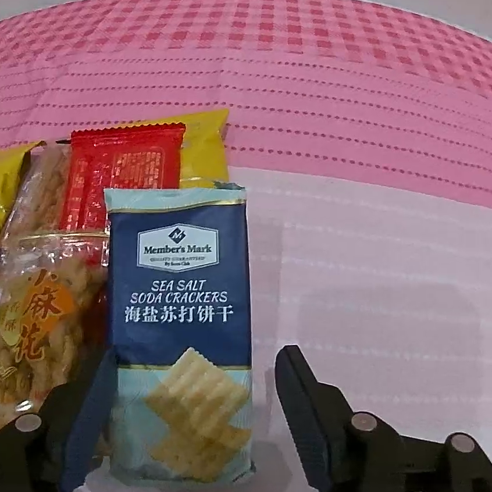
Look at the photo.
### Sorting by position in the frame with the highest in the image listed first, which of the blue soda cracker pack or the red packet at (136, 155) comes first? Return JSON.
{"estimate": "the red packet"}

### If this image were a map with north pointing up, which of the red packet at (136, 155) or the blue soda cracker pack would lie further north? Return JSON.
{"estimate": "the red packet"}

